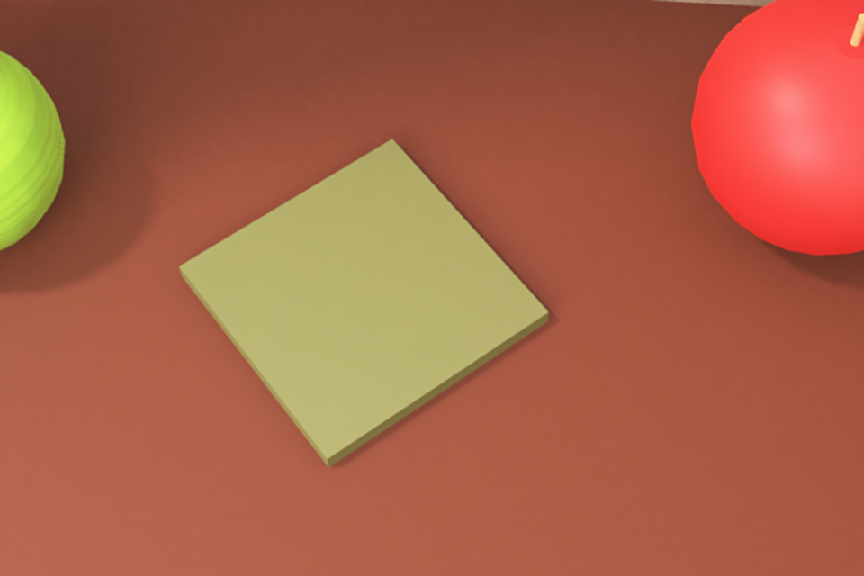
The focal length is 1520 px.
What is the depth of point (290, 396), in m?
0.427
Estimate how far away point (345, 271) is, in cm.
44.8
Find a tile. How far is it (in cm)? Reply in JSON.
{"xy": [362, 300], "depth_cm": 44.2}
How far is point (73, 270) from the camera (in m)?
0.456
